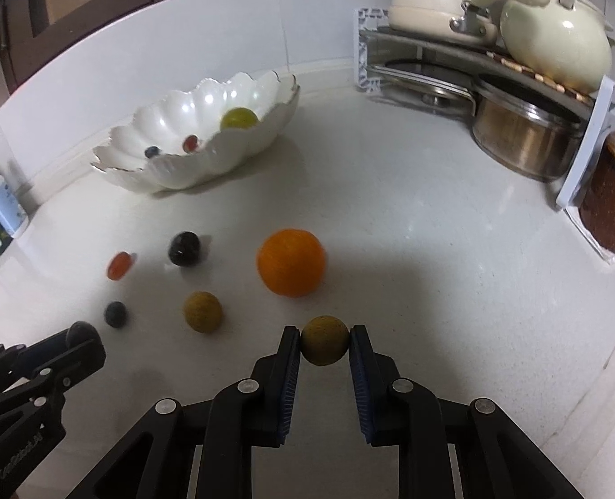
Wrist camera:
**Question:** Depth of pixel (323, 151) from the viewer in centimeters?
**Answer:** 30.7 cm, roughly.

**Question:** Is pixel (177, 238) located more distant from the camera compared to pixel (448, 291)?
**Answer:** yes

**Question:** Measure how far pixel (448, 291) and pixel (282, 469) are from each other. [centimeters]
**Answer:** About 15.6 cm apart.

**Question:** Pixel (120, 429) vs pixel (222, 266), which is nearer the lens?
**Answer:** pixel (120, 429)

